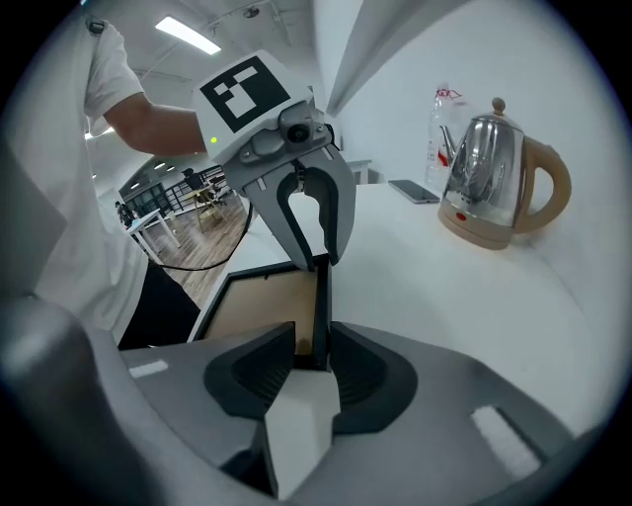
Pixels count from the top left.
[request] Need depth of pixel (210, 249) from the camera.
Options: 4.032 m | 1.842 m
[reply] 1.842 m
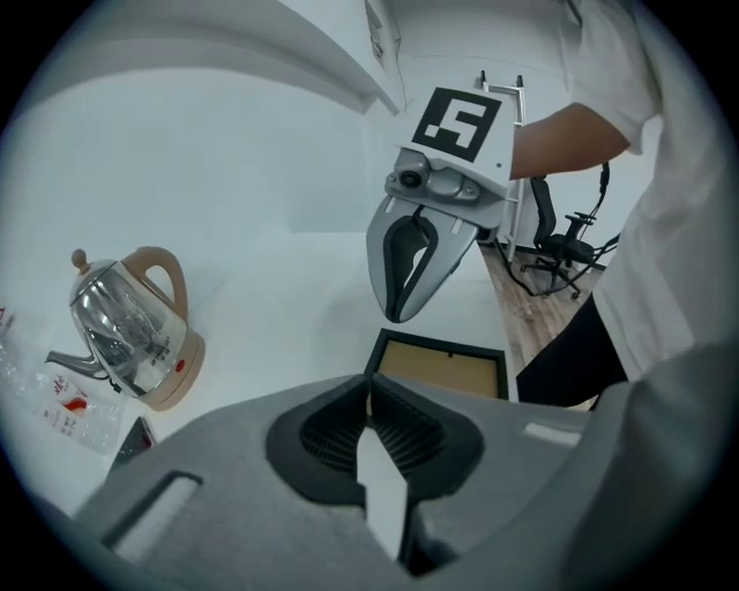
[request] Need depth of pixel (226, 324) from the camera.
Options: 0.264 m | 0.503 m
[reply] 0.264 m
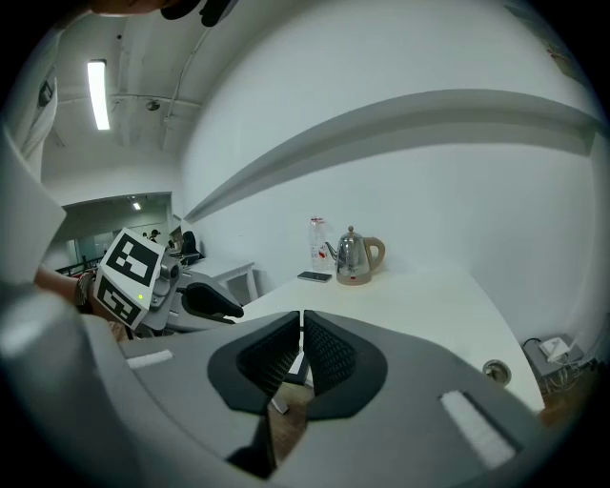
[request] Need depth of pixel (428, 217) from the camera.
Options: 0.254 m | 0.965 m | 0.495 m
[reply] 0.495 m
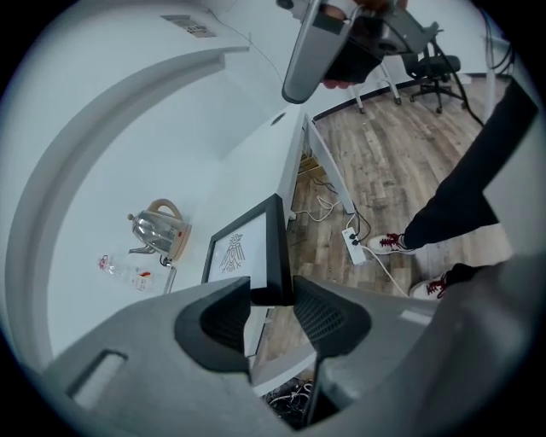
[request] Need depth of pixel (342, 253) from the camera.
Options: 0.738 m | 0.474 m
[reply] 0.738 m
